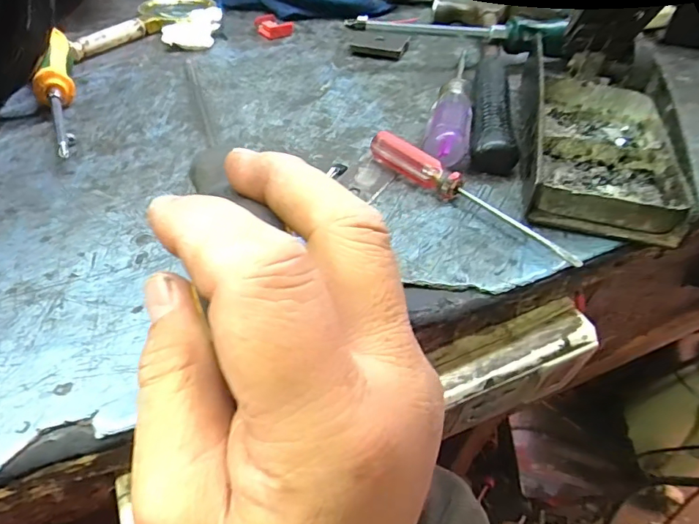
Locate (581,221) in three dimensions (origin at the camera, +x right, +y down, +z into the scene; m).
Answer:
(0.106, -0.019, 0.230)

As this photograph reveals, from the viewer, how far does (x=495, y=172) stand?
0.858 ft

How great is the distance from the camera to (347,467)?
0.102 m

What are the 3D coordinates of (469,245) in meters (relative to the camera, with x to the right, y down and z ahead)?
(0.054, -0.007, 0.221)

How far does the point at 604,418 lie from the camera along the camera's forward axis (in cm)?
114.2

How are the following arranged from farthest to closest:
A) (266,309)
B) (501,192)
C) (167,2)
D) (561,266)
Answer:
(167,2) → (501,192) → (561,266) → (266,309)

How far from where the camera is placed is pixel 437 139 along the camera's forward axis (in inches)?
9.96

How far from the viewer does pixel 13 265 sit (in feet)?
0.658

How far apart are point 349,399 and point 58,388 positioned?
11.5 centimetres

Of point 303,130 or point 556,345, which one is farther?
point 303,130

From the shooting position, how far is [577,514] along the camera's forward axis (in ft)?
3.199

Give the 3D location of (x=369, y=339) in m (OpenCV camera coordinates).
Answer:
(0.005, 0.020, 0.124)

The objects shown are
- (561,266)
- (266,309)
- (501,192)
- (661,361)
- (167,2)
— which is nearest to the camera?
(266,309)

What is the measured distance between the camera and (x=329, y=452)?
10.0 centimetres

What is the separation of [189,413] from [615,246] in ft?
0.644

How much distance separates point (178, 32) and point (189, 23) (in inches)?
0.52

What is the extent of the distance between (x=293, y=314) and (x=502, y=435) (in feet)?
2.772

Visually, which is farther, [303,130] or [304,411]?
[303,130]

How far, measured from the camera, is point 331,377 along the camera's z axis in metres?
0.102

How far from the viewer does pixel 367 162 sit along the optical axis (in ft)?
0.883

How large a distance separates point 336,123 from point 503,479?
75.8cm

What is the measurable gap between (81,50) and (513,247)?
33.9 cm

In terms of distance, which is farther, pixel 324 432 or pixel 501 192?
pixel 501 192
